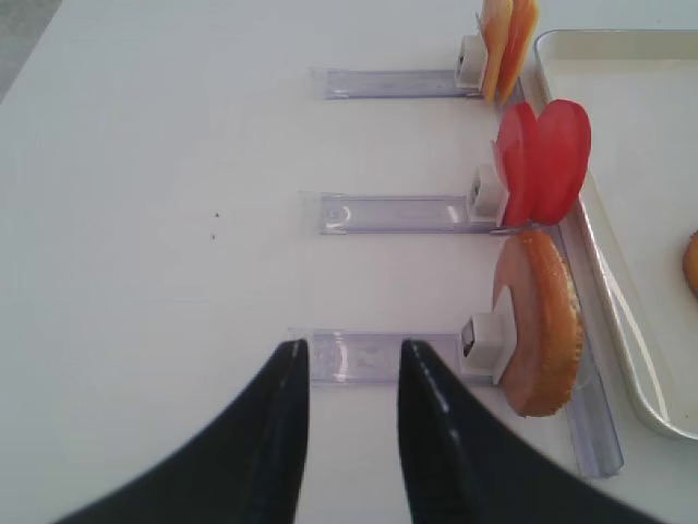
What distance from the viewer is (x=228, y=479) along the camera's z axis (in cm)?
6.6

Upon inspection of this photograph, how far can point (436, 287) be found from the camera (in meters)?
0.367

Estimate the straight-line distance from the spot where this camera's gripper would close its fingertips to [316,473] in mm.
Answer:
212

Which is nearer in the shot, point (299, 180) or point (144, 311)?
point (144, 311)

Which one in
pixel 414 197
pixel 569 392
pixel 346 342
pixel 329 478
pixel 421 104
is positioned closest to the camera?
pixel 569 392

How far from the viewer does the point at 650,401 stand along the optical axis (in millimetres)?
306

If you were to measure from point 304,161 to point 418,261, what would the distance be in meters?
0.136

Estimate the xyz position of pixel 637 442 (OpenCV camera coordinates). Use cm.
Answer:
(15.9, 11.3, 29.8)

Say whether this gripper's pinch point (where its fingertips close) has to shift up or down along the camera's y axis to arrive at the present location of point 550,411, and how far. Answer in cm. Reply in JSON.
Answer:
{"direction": "down", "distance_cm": 5.4}

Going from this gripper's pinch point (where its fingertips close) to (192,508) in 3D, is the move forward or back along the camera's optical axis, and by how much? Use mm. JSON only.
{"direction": "back", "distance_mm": 62}

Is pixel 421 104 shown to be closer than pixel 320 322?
No

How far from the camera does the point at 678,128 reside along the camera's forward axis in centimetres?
43.2

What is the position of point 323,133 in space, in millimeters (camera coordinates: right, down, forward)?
(-23, -90, 466)

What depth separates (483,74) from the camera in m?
0.452

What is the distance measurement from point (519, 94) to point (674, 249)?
0.184 metres

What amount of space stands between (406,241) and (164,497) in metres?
0.336

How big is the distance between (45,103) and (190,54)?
14.4 centimetres

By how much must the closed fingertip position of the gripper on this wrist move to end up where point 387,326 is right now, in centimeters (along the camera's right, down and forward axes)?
(2.4, 3.1, 23.0)

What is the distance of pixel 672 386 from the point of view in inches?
12.31

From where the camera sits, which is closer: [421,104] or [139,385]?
[139,385]

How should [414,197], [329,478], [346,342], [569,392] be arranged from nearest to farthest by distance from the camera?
[569,392]
[329,478]
[346,342]
[414,197]

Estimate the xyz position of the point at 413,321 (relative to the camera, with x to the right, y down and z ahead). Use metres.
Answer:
(0.042, 0.056, 0.353)

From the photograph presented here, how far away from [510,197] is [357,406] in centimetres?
16.5

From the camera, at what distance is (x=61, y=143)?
18.83 inches

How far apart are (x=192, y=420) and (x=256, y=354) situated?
0.178ft

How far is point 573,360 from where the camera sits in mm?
235

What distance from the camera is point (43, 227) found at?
42.5 centimetres
